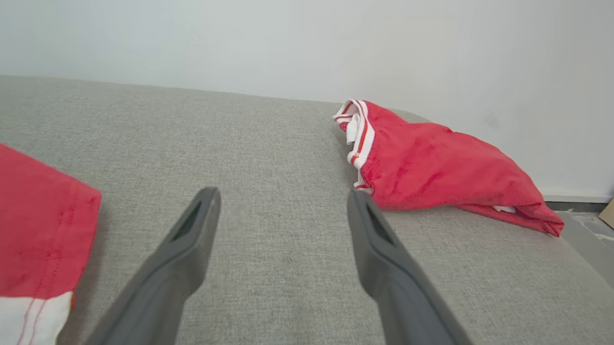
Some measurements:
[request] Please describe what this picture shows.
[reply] Two dark gripper fingers point over a grey surface, with red and white fabric lying at the left edge and toward the right, in front of a pale wall.
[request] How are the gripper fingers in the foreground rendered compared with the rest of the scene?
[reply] Blurry and out of focus
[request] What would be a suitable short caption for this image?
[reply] Gripper facing red cloth on grey surface
[request] Which sits further from the lens, pixel <396, 261> or pixel <579, 277>?
[reply] Pixel <579, 277> is further away.
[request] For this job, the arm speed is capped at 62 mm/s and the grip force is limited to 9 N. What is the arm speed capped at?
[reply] The arm speed is capped at 62 mm/s.
[request] How far back from the lens is the folded garment at <434, 167>?
[reply] It's 28.4 centimetres away.
